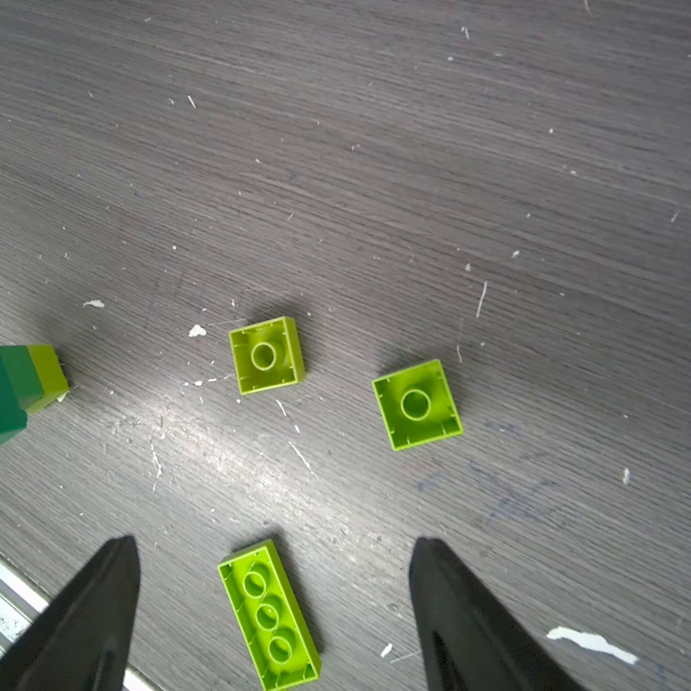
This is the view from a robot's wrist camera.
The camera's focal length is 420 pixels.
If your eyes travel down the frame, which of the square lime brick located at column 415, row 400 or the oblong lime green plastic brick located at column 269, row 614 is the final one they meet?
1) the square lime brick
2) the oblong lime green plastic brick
2

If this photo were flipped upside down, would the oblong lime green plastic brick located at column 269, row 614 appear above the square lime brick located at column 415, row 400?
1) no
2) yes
2

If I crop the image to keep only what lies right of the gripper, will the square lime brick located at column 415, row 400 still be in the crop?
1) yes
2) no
1

